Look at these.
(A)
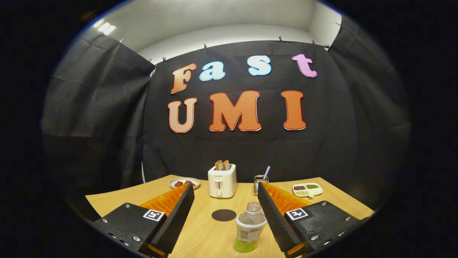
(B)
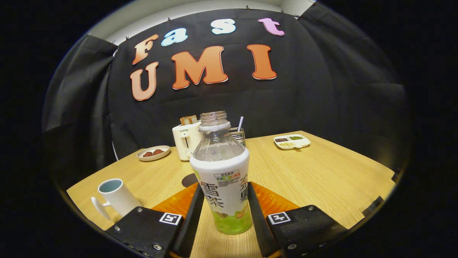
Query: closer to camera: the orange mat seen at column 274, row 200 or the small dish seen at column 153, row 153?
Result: the orange mat
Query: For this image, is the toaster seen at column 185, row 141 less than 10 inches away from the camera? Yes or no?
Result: no
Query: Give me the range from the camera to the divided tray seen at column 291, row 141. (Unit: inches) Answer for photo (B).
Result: 19.3 inches
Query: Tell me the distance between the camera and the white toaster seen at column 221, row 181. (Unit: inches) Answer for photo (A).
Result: 19.3 inches
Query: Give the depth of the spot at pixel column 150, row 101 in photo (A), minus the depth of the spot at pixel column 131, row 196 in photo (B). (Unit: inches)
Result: 34.4 inches
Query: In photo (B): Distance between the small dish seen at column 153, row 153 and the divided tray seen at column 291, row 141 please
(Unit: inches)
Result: 24.8 inches
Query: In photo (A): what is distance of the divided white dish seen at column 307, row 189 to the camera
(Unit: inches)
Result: 18.1 inches
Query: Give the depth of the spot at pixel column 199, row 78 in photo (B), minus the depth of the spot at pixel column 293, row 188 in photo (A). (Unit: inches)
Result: 6.2 inches
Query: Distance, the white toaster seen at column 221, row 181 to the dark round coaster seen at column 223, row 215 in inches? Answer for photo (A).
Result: 7.4 inches
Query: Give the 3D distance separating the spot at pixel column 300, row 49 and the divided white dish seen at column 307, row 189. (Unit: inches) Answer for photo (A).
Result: 50.5 inches
